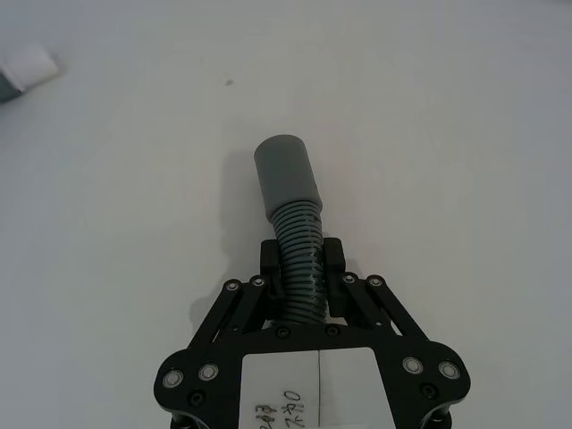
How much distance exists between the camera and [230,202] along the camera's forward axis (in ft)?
0.573

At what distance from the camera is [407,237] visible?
16.6 cm

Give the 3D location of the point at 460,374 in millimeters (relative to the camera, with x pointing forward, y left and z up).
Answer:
(104, -52, -48)

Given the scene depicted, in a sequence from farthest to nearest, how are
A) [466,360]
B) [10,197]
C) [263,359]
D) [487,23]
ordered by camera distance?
[487,23] > [10,197] > [466,360] > [263,359]

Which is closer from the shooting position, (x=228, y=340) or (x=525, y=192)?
(x=228, y=340)

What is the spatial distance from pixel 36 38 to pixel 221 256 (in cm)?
19.0

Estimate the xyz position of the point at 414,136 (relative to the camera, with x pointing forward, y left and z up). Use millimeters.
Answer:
(189, -68, 42)

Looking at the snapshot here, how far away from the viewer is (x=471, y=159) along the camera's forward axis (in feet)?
0.600

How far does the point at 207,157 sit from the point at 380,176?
0.295ft

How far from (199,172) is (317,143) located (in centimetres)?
6.4

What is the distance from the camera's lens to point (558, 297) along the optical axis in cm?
15.5

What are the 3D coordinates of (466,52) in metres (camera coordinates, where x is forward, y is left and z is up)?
(0.211, -0.108, 0.099)

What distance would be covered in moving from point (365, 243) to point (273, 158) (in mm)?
61

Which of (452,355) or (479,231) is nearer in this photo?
(452,355)

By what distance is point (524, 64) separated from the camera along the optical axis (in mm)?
207

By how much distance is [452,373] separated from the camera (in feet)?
0.344

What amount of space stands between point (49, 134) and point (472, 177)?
22.8cm

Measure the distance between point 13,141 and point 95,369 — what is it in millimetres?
133

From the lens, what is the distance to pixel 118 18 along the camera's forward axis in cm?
22.6

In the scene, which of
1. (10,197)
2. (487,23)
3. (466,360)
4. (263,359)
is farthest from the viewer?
(487,23)

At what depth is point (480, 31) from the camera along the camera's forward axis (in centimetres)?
21.7

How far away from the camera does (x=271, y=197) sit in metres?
0.169

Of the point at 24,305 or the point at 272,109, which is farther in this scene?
the point at 272,109
